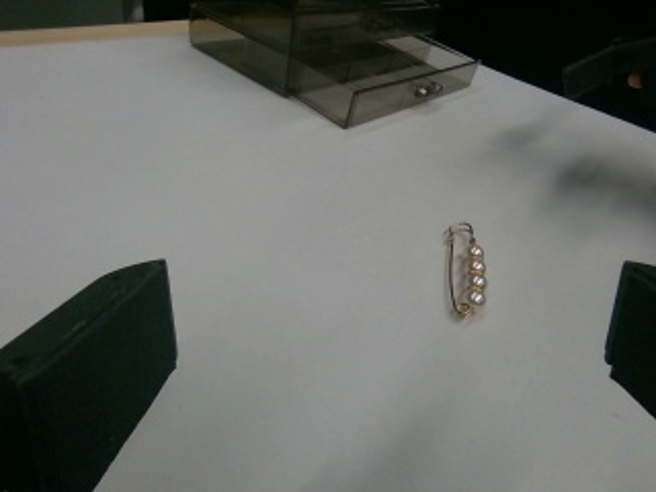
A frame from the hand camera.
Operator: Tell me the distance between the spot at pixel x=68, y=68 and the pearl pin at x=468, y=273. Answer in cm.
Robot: That's roughly 33.3 centimetres.
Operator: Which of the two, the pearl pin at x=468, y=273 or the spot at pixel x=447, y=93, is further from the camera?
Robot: That would be the spot at pixel x=447, y=93.
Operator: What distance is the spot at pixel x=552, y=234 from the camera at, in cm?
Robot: It's roughly 29.5 centimetres from the lens.
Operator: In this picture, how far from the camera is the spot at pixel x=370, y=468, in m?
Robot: 0.159 metres from the camera.
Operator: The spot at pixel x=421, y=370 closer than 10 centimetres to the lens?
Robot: No
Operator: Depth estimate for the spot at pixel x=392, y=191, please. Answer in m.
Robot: The depth is 0.301 metres.
